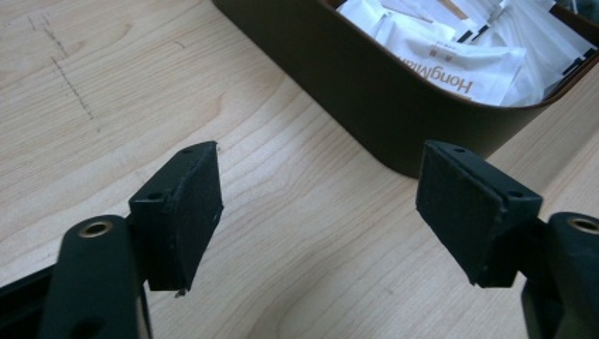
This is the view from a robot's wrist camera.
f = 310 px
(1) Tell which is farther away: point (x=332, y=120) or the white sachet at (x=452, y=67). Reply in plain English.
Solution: Point (x=332, y=120) sits farther back.
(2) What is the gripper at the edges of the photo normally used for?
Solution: It is used to grasp and hold objects so they can be picked up and moved.
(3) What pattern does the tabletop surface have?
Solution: Light wood grain
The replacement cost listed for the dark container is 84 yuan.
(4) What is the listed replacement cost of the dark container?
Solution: 84 yuan
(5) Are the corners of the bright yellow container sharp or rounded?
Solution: The container is dark brown, not bright yellow, and its visible corner is rounded.
